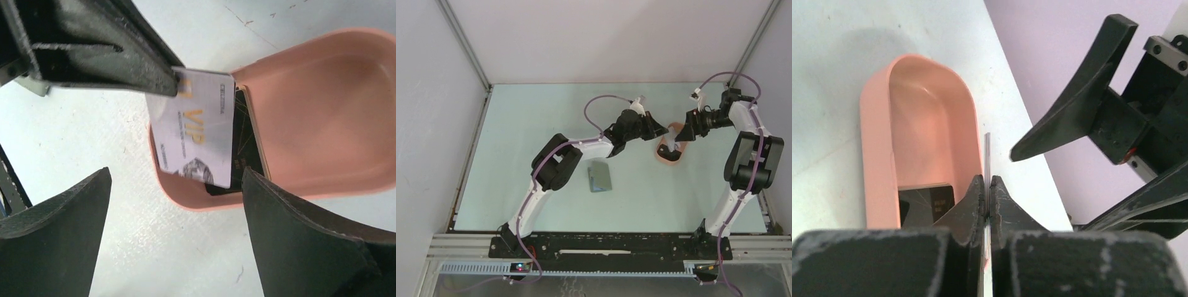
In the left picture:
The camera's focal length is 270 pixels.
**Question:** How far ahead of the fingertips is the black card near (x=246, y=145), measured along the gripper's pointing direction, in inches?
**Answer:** 2.5

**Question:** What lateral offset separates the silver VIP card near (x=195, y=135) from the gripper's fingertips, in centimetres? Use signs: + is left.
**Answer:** -1.2

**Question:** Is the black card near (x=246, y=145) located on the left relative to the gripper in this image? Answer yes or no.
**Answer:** No.

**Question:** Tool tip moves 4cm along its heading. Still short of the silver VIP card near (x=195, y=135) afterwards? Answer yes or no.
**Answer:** No.

